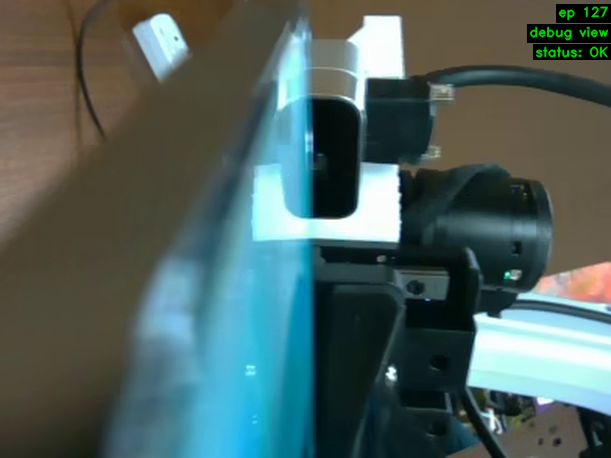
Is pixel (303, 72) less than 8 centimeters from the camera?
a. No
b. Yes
a
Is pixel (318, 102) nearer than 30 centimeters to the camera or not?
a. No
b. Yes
b
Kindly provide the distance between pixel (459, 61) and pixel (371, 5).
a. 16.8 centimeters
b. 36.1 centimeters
a
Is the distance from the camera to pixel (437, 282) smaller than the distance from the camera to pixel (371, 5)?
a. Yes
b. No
a
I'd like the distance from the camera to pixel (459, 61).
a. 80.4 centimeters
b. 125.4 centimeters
a
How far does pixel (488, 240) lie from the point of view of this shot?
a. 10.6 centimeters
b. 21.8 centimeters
b
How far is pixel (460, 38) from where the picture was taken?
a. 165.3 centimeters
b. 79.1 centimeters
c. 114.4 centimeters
b
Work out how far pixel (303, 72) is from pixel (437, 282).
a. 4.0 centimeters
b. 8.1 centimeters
b
